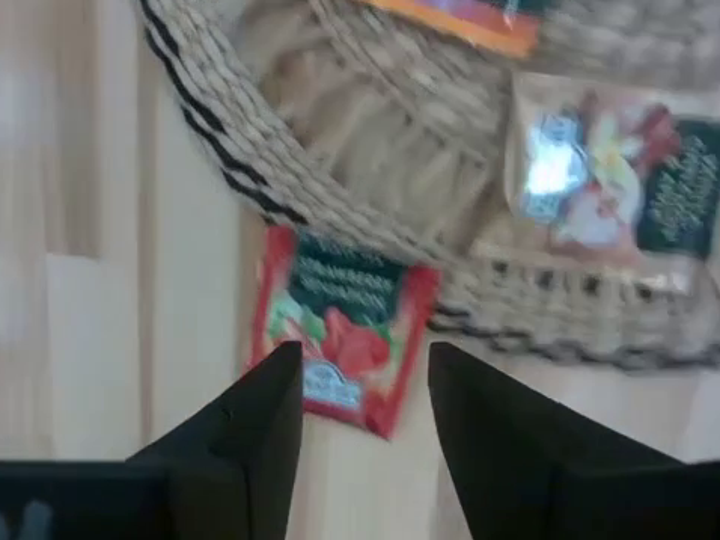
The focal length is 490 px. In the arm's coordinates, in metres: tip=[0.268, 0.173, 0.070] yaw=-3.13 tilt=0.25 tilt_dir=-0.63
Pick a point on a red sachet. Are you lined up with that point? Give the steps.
Red sachet: at (345, 300)
Spot straight below the gripper: (388, 285)
Offset right in the image ≈ -0.016 m
Offset up in the image ≈ -0.007 m
Image right, in the arm's axes = (cos(yaw), sin(yaw)) = (cos(-3.13), sin(-3.13)) = (-1.000, -0.012)
Image up, in the arm's axes = (-sin(yaw), cos(yaw)) = (0.012, -1.000)
Move = offset right · image right + offset up · image up = -0.016 · (-1.000, -0.012) + (-0.007) · (0.012, -1.000) = (0.016, 0.007) m
Target = tip + move = (0.268, 0.173) + (0.016, 0.007) = (0.284, 0.180) m
Length of the move = √(0.016² + 0.007²) = 0.017 m
Lined up (within 0.02 m)? 0.017 < 0.02, so yes
